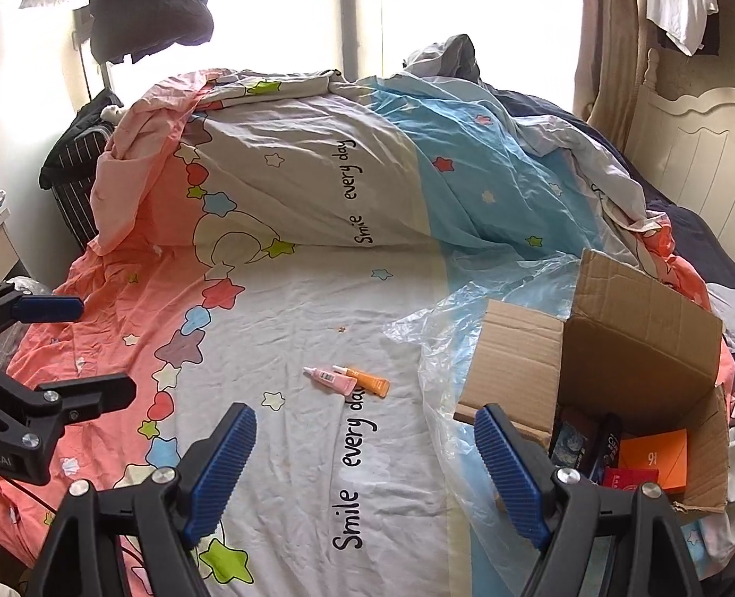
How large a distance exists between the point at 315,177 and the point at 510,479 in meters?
0.54

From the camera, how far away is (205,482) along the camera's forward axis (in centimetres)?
6.9

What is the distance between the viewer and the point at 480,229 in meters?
0.56

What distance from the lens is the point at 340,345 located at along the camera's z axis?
0.45 metres

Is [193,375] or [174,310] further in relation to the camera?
[174,310]

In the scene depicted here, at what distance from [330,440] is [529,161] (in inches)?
22.34

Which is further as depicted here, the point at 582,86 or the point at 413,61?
the point at 582,86

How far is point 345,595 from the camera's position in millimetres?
223

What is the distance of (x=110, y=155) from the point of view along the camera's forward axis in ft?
1.52

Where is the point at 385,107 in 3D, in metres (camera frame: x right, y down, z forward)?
(0.036, -0.370, 0.551)

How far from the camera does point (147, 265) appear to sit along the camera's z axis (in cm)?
57.8

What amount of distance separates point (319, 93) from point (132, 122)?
39.6cm

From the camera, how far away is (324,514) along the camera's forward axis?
0.29 metres

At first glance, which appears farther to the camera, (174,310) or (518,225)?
(518,225)

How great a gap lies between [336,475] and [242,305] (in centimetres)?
31.5

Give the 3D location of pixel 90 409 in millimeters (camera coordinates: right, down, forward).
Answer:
(-115, 43, 92)

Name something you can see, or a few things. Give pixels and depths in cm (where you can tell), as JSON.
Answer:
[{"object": "dark striped bag", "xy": [81, 171]}, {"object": "orange box", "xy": [654, 459]}, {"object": "cardboard box", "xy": [634, 363], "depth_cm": 26.0}, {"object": "pink tube", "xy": [332, 380], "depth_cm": 39.7}, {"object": "clear plastic sheet", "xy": [469, 331]}, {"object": "orange tube", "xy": [368, 382], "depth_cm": 40.0}]

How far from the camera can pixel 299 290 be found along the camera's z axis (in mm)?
528
